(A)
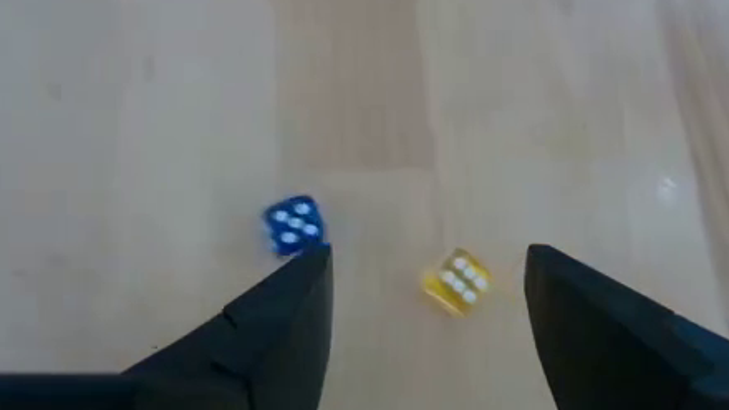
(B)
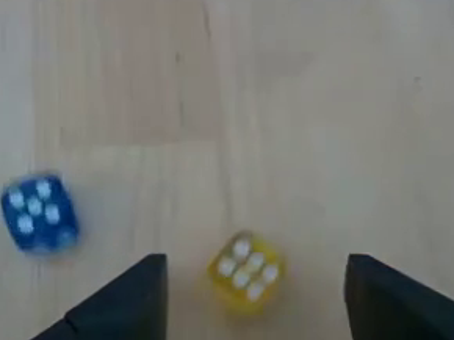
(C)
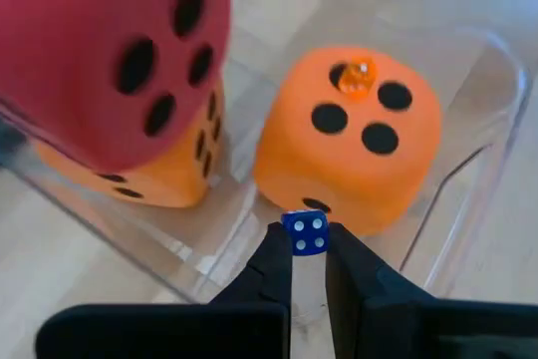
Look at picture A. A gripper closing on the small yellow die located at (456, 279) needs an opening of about 0.6 inches.
